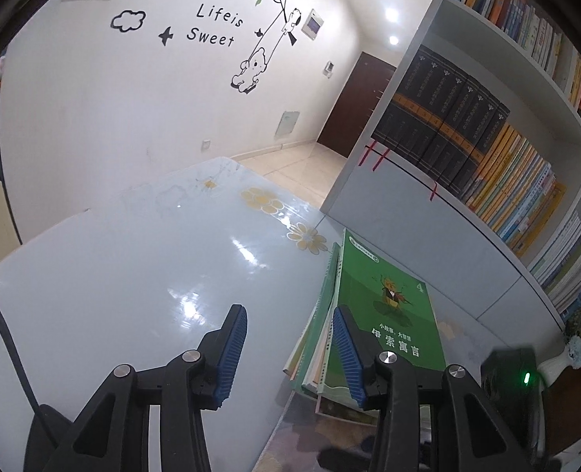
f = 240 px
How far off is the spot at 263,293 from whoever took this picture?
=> Looks like 27.5 cm.
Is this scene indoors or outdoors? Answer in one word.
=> Indoors
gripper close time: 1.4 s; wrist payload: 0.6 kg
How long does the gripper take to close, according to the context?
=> 1.4 s
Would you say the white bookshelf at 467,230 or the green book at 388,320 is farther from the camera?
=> It would be the white bookshelf.
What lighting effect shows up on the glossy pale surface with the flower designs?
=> Bright glare spots from reflected light
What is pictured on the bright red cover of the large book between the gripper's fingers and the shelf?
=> The large book's cover is green, not red, and it shows a bug-like creature.
